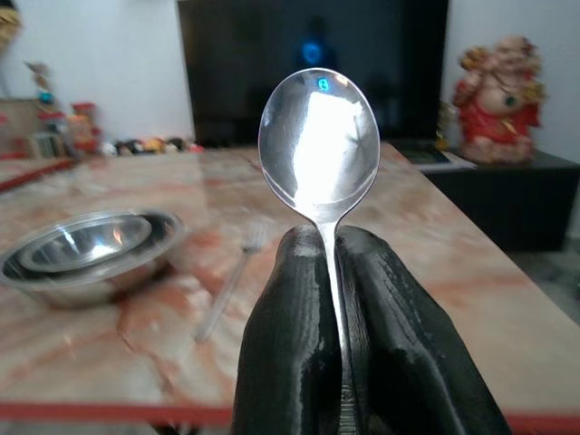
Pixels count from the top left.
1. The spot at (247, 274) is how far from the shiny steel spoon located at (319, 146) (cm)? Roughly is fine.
About 26cm, straight-line.
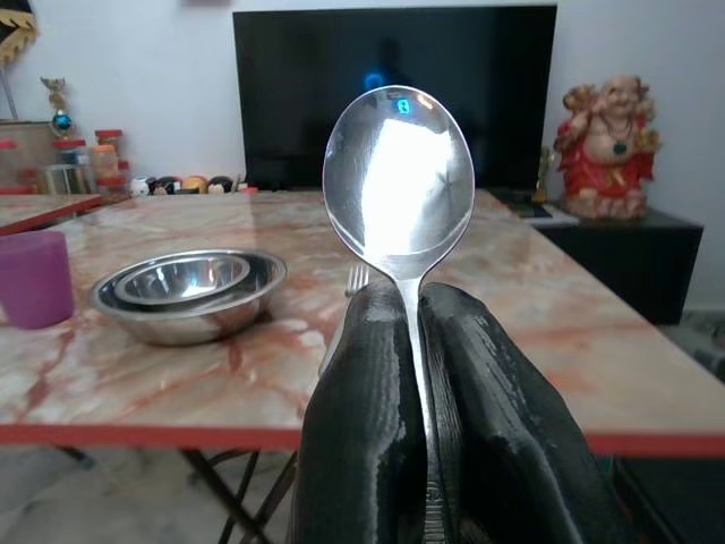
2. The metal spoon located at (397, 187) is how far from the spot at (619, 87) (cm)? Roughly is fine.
About 155cm, straight-line.
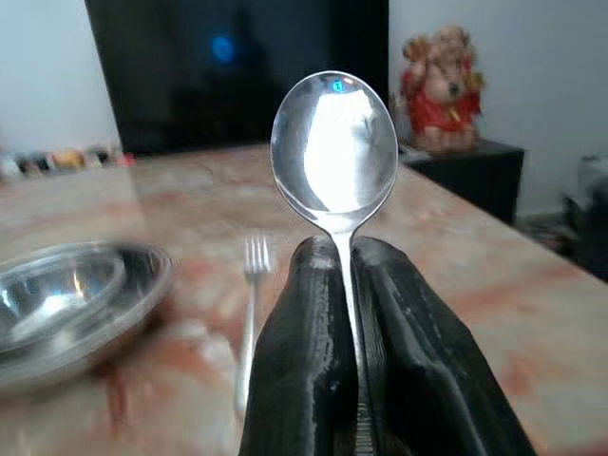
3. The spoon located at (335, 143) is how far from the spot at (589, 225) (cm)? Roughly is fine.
About 117cm, straight-line.
